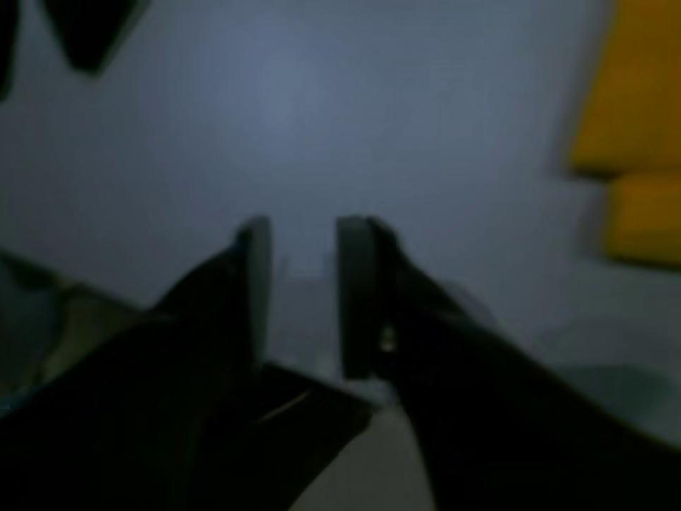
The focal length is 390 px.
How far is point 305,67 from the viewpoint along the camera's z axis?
0.213 m

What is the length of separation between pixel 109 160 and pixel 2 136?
21.8cm

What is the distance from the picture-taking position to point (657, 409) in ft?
0.482

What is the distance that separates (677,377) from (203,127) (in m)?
0.273

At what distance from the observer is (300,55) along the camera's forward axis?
0.214 metres

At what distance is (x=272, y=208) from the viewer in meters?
0.233

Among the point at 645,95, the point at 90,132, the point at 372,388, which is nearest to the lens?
the point at 645,95

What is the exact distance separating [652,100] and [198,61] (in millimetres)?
245

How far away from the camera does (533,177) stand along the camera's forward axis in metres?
0.161

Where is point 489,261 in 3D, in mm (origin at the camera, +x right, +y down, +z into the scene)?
(64, 3, 173)

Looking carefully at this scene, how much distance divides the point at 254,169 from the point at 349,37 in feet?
0.299

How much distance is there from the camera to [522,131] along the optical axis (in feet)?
0.532

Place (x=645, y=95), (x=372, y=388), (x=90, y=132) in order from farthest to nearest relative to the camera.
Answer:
(x=90, y=132)
(x=372, y=388)
(x=645, y=95)

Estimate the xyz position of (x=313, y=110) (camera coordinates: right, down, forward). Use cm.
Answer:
(-1.5, -8.0, 21.3)

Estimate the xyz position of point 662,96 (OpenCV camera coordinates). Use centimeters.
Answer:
(10.5, -5.2, 13.2)

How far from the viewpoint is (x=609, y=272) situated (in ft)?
0.496

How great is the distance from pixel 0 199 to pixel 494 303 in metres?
0.538

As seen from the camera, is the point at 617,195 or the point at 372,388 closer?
the point at 617,195

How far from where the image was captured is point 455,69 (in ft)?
0.570

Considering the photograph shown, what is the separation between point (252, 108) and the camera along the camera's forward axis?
0.234 meters

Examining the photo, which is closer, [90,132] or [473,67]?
[473,67]
